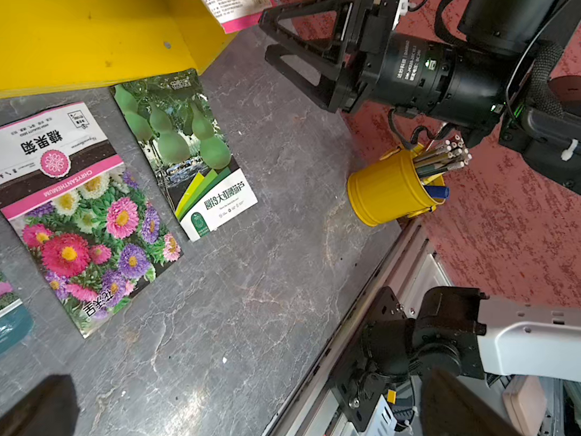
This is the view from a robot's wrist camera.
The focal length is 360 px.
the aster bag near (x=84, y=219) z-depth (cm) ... 31.6
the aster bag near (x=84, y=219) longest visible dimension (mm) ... 173
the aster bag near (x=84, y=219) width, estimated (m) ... 0.105
